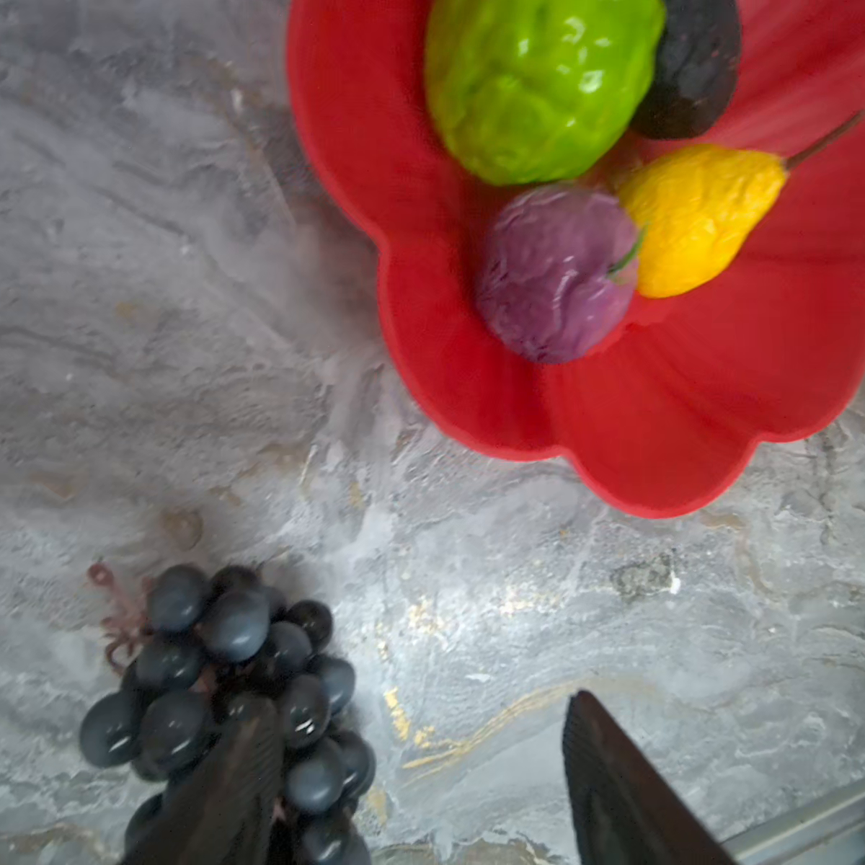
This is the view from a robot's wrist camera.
**Which way does the bowl @ (730, 367) travel if it's shoved outward, away from the photo's middle, left or right?**
Right

**Picture a shutter sliding down over the image from the top. Which gets covered first: the purple fruit @ (557, 283) or the black speckled fruit @ (110, 731)?**
The purple fruit

**With x set to the black speckled fruit @ (110, 731)'s center column, would img[:, x:] contain the purple fruit @ (557, 283)'s center?**
Yes

**Would moving the purple fruit @ (557, 283) leftward in the camera view bring it horizontally closer to the black speckled fruit @ (110, 731)?**
Yes

**Which of the black speckled fruit @ (110, 731) or the purple fruit @ (557, 283) would leave less free room in a box after being packed?**
The purple fruit

**Suppose a gap were cut just big enough for the purple fruit @ (557, 283) to drop through. Could the black speckled fruit @ (110, 731) be dropped through it?**
Yes

